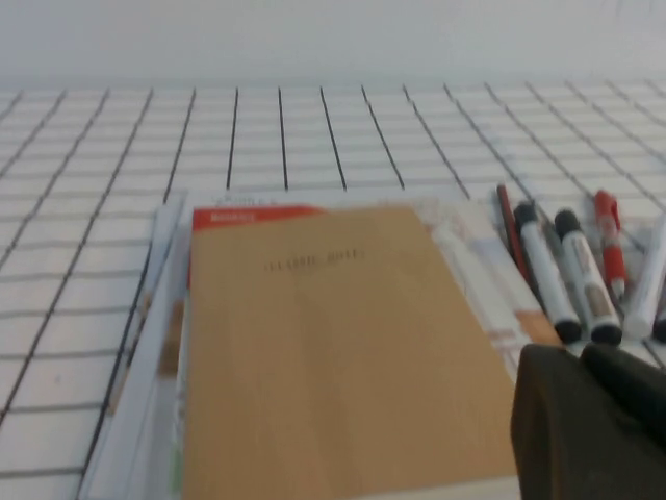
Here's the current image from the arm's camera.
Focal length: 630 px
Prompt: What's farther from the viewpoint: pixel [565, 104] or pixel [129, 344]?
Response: pixel [565, 104]

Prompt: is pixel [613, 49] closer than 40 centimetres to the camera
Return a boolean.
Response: False

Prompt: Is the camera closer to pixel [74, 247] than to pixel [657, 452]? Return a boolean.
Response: False

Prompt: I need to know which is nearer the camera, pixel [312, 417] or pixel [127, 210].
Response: pixel [312, 417]

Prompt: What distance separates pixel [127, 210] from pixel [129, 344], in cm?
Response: 16.6

